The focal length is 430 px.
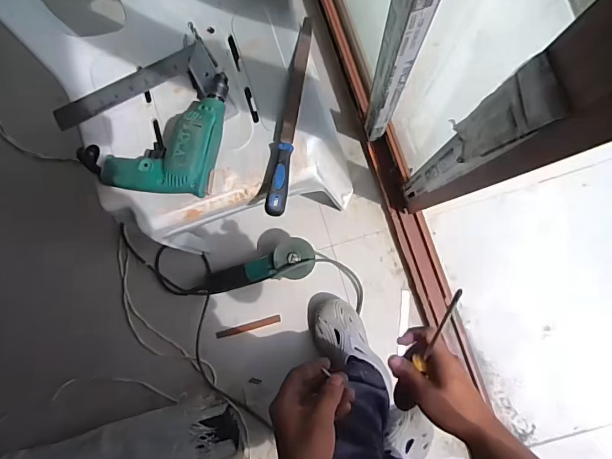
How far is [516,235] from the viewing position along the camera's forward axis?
111.4cm

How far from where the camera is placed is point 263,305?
3.693 feet

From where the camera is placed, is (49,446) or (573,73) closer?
(573,73)

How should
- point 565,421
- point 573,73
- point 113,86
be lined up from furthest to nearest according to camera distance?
point 565,421, point 113,86, point 573,73

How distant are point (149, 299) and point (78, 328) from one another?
0.677 ft

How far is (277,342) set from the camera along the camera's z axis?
112.3 centimetres

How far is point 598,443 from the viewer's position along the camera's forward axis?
1088 millimetres

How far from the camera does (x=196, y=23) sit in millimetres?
694

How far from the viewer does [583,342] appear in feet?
3.630

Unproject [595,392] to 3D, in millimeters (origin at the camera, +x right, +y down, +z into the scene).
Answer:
(723, 406, 1090)

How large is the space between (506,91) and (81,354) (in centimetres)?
118.1

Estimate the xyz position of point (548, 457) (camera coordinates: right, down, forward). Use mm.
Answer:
(591, 555, 1071)

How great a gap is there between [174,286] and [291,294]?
0.311m

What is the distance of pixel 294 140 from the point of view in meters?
0.635

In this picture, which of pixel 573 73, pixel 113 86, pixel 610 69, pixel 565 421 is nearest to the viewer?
pixel 610 69

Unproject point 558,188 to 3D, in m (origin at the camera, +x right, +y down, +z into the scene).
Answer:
(0.670, -0.111, 1.142)

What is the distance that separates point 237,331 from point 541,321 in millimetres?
771

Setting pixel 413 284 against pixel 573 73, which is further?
pixel 413 284

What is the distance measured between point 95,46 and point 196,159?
0.870 ft

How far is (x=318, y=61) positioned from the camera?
1155mm

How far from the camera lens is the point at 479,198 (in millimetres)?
1076

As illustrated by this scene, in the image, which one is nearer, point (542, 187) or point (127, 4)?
point (127, 4)

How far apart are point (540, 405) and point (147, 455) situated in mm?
983
